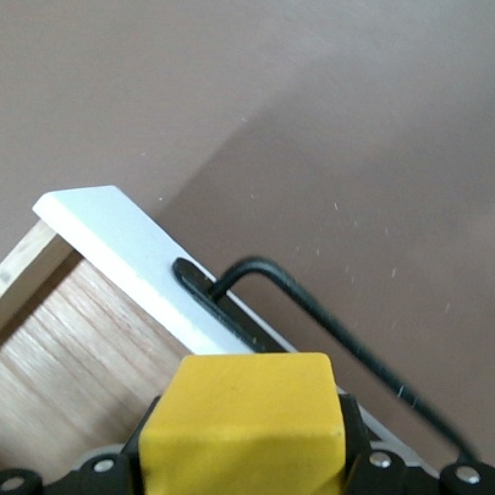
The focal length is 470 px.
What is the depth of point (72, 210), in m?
0.175
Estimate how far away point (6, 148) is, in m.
0.359
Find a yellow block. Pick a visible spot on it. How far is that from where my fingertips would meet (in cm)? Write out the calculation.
Where the fingertips would meet: pixel (254, 416), depth ≈ 16.4 cm
Yellow block: pixel (242, 444), depth ≈ 11.6 cm
Ahead = object depth - fingertip depth = 11.6 - 16.4 = -4.8 cm
Right of the fingertips ≈ 0.0 cm
Down from the fingertips ≈ -1.1 cm
Distance = √(ahead² + right² + down²) = √((-4.8)² + 0.0² + (-1.1)²) = 4.9 cm
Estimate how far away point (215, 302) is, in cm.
21.2
